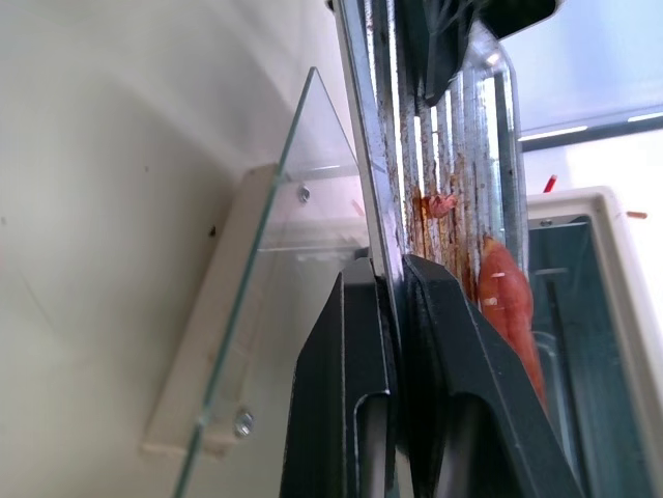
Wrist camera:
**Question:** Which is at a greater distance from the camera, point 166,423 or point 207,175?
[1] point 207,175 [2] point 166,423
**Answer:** [1] point 207,175

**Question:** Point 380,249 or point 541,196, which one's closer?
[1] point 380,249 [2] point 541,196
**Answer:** [1] point 380,249

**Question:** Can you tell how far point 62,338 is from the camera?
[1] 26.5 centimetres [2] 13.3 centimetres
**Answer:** [2] 13.3 centimetres

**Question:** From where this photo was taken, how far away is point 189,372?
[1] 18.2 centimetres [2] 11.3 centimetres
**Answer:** [1] 18.2 centimetres

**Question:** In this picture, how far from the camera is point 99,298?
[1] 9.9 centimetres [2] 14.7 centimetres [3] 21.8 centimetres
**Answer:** [2] 14.7 centimetres

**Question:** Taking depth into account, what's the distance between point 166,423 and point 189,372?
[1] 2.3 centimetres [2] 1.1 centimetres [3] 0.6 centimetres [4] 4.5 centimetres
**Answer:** [1] 2.3 centimetres

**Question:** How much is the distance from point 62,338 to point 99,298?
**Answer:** 1.9 centimetres

